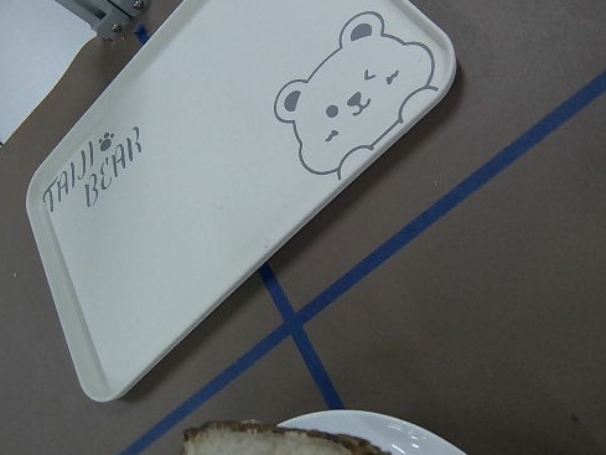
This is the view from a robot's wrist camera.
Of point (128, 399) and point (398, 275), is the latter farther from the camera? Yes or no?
no

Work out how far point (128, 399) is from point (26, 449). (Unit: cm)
approx. 12.5 centimeters

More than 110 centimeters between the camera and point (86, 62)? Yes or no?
no

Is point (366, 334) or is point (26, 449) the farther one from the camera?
point (26, 449)

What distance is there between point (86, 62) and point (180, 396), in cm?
approx. 37.2 centimeters

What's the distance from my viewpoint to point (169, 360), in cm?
approx. 43.2 centimeters

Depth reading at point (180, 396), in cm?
approx. 41.7 centimeters

